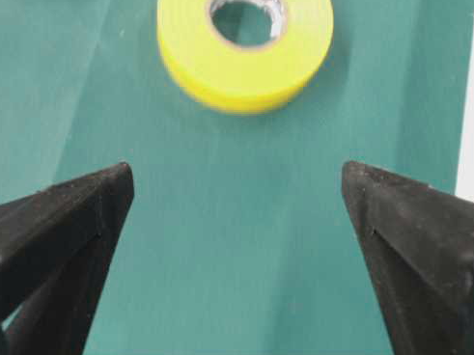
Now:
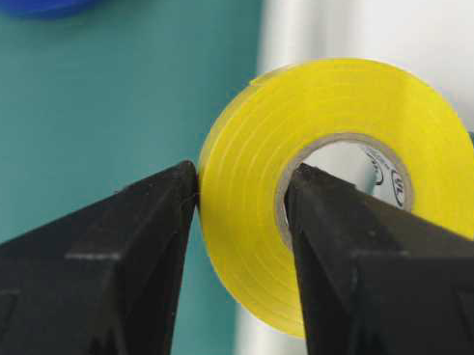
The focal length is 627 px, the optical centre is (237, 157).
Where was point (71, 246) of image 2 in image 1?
on the gripper
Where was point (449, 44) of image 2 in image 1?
out of view
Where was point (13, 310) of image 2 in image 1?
on the gripper
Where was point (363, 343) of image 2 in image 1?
on the gripper
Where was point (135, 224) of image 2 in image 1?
on the gripper
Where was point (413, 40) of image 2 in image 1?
out of view
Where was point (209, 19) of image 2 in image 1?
out of view
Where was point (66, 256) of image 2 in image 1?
on the gripper
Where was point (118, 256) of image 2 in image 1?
on the gripper
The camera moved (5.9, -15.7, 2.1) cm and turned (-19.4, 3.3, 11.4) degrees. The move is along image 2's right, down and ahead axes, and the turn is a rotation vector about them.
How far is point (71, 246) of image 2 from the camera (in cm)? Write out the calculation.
Same point in image 1: it moves with the camera, so can't triangulate
Depth by eye ~ 9.4 cm
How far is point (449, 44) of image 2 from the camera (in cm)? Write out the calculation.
Same point in image 1: out of view, so can't triangulate
Depth by eye ~ 25.0 cm
